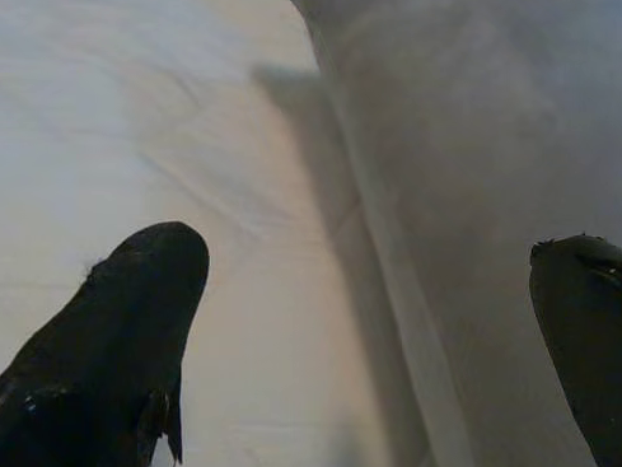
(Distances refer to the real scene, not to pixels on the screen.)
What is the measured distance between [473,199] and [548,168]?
0.096 feet

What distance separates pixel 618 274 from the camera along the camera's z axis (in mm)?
77

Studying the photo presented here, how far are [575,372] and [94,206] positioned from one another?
9.25 inches

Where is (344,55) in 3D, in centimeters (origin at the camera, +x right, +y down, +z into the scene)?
(1.7, -9.3, 26.7)

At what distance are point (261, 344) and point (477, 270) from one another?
0.106 m

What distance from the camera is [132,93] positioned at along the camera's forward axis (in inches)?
12.68

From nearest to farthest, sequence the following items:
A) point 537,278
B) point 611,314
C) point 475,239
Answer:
point 611,314 → point 537,278 → point 475,239

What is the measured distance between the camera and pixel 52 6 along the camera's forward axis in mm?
357

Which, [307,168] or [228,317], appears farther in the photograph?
[307,168]

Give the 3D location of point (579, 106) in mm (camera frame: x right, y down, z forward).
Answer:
(107, -51, 202)

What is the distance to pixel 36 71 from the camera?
31.1 cm

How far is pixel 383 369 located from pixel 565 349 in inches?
6.55

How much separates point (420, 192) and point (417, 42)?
0.081m

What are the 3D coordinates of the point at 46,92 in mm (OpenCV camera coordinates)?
(-154, -82, 303)

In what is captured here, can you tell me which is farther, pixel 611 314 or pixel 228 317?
pixel 228 317

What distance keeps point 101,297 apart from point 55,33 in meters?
0.331

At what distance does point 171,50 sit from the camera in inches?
14.22

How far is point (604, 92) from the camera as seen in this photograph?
203mm

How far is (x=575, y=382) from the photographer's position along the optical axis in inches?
3.27

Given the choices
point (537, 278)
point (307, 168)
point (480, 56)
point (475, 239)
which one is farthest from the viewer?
point (307, 168)

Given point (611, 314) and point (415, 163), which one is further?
point (415, 163)

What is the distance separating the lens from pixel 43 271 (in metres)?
0.232

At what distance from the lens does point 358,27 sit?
26.4cm
